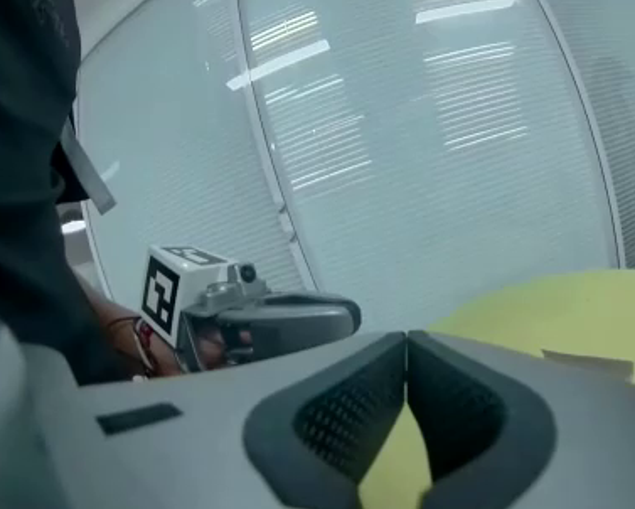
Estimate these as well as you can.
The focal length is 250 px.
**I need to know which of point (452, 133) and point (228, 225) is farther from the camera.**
Point (228, 225)

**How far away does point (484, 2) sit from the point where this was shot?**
45.7 centimetres

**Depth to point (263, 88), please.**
75.4 centimetres

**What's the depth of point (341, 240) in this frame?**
80.0 centimetres

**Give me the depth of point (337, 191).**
76.4 centimetres

